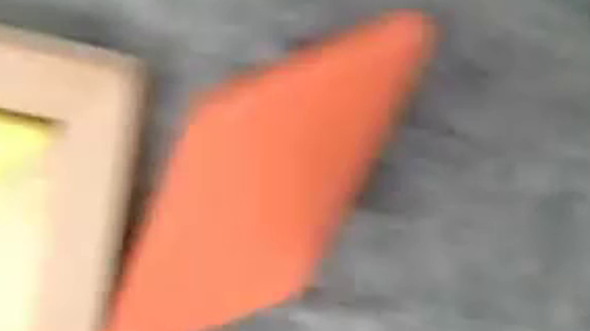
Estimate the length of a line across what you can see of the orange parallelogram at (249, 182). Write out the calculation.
Physical size ≈ 2.7 cm
Endpoints: (176, 142), (333, 230)
Apparent size = sqrt((333 - 176)^2 + (230 - 142)^2) = 180 px
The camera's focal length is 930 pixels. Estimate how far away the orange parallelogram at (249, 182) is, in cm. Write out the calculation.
Depth = focal length * physical size / apparent size = 930 * 2.7 / 180 = 13.9 cm
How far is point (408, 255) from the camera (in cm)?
15.5
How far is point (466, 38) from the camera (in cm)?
14.1
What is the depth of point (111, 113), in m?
0.137
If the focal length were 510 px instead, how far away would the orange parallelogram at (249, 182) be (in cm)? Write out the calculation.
Depth = focal length * physical size / apparent size = 510 * 2.7 / 180 = 7.7 cm
